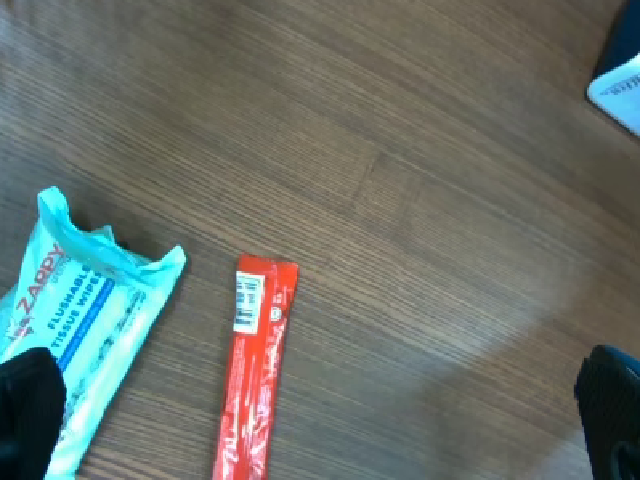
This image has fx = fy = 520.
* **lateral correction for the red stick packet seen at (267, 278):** left
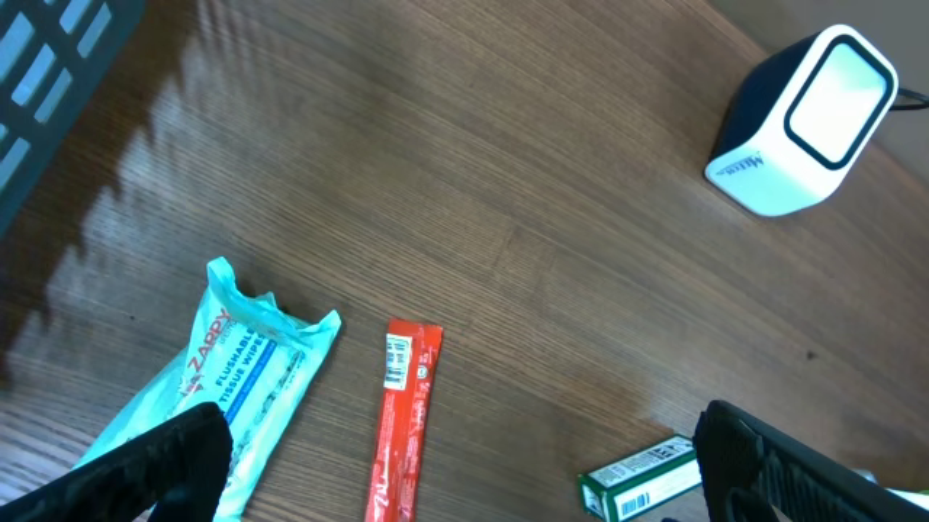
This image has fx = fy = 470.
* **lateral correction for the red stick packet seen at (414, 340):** left
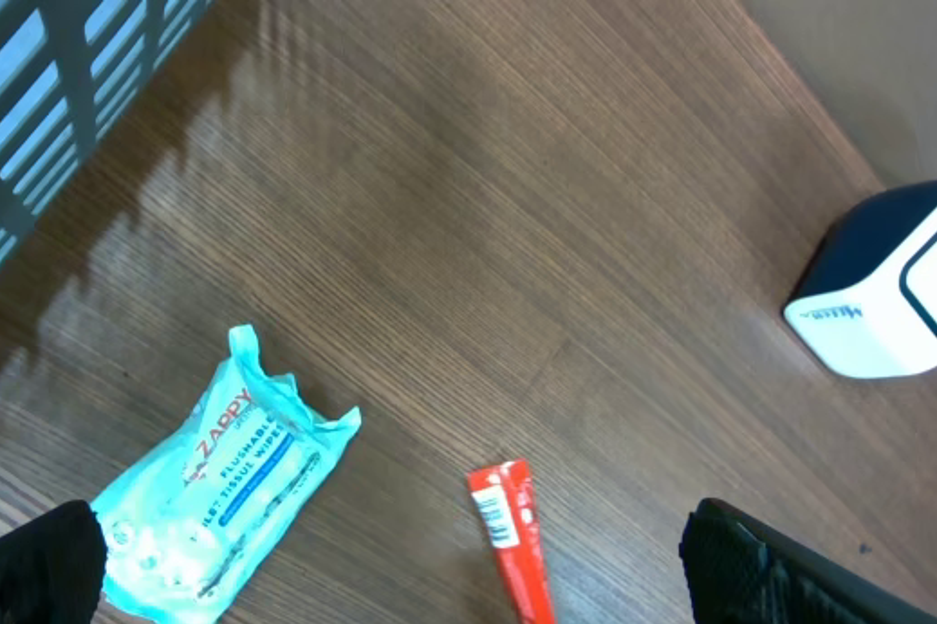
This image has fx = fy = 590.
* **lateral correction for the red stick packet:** right
